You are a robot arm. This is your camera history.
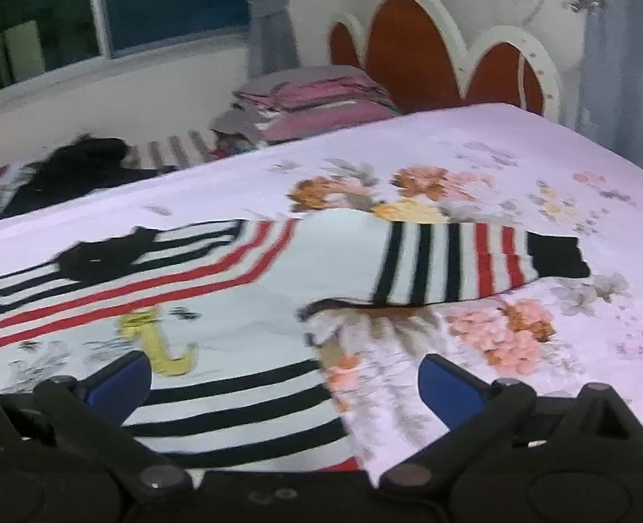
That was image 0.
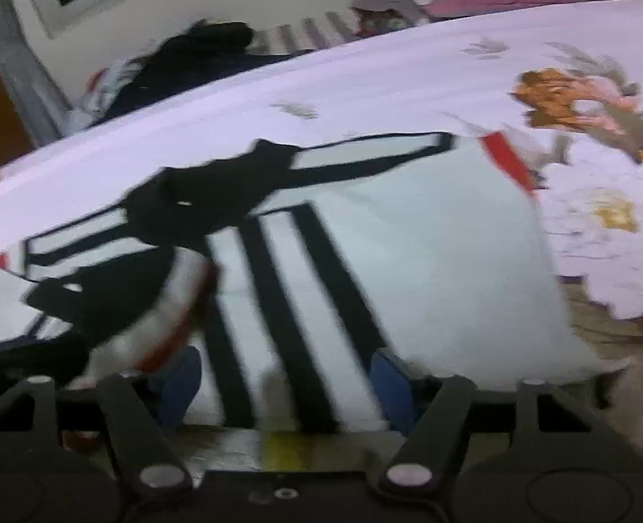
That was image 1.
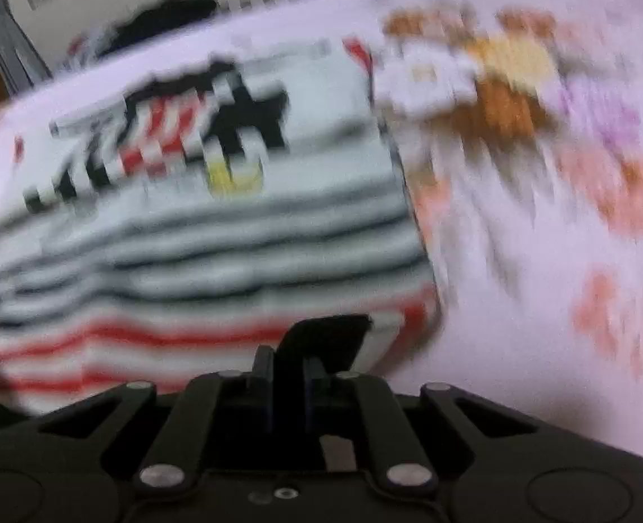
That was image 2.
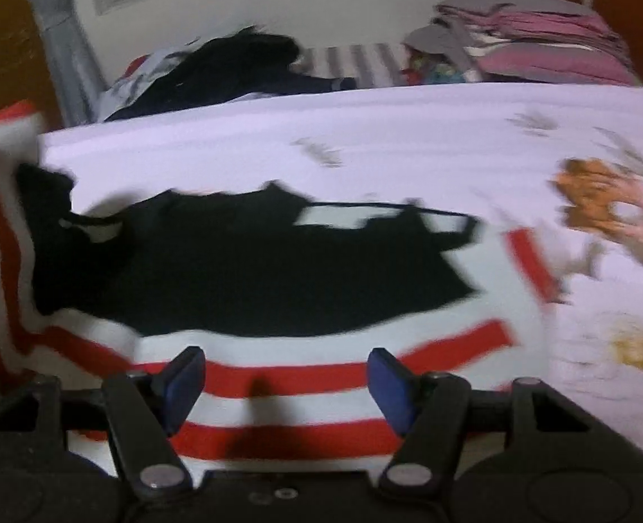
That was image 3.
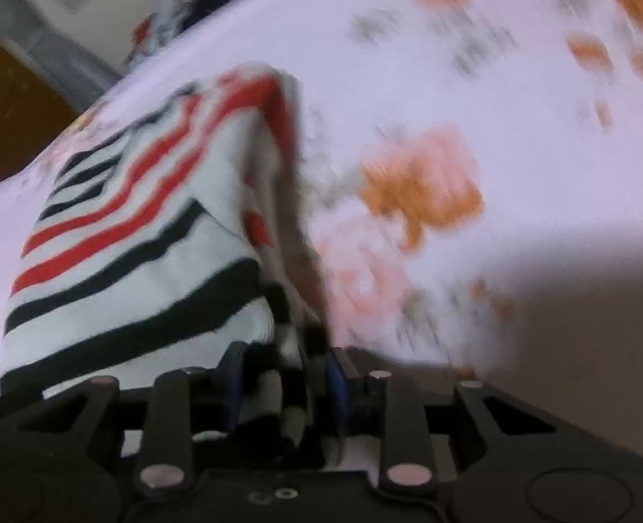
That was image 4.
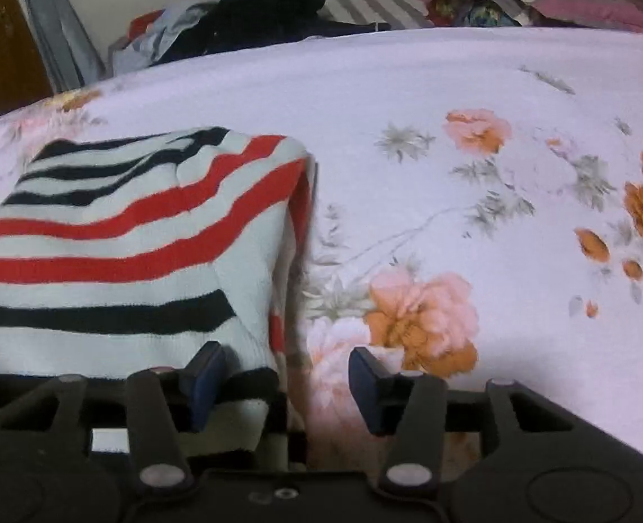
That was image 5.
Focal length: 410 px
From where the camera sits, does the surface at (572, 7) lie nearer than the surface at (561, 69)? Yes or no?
no
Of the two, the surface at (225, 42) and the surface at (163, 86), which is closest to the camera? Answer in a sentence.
Of the surface at (225, 42) and the surface at (163, 86), the shallower in depth is the surface at (163, 86).
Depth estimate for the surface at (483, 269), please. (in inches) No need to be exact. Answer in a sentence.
The camera sees the surface at (483, 269) at a depth of 9 inches.
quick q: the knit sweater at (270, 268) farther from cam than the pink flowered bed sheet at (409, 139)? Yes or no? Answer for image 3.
no
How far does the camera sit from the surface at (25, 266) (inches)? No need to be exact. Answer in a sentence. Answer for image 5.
The depth of the surface at (25, 266) is 8 inches.
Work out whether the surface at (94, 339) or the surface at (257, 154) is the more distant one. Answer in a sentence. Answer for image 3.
Comparing the surface at (257, 154) and the surface at (94, 339), the more distant object is the surface at (257, 154).
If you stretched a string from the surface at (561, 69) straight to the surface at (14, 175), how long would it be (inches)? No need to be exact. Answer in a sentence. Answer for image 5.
The surface at (14, 175) lies at a distance from the surface at (561, 69) of about 23 inches.
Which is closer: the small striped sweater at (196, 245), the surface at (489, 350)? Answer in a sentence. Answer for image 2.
For the small striped sweater at (196, 245) versus the surface at (489, 350), closer to the camera is the surface at (489, 350).
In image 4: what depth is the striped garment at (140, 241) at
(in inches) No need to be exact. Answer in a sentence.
The range from the camera to the striped garment at (140, 241) is 8 inches.
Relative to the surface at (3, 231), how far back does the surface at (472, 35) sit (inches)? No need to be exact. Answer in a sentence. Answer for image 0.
The surface at (472, 35) is farther from the camera than the surface at (3, 231) by 22 inches.
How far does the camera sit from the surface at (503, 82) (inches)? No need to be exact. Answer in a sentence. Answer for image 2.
From where the picture was taken, the surface at (503, 82) is about 15 inches away.
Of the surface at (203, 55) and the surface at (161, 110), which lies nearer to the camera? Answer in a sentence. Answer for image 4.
Weighing the surface at (203, 55) against the surface at (161, 110) for camera distance, the nearer is the surface at (161, 110).
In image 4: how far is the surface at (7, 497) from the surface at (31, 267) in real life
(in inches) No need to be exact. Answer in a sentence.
Measured point to point, the surface at (31, 267) and the surface at (7, 497) are 10 inches apart.
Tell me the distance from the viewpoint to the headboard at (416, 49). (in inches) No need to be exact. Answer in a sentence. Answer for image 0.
The camera is separated from the headboard at (416, 49) by 54 inches.
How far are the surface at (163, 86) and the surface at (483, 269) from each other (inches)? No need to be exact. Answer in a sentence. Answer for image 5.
The distance separating the surface at (163, 86) and the surface at (483, 269) is roughly 15 inches.
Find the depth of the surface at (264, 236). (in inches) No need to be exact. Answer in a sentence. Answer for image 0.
Relative to the camera, the surface at (264, 236) sits at a depth of 21 inches.
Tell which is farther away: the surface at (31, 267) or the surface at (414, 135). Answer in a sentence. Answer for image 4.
Of the surface at (31, 267) and the surface at (414, 135), the camera is farther from the surface at (31, 267).
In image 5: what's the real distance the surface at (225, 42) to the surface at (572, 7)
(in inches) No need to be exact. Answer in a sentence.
The segment joining the surface at (225, 42) and the surface at (572, 7) has a length of 34 inches.
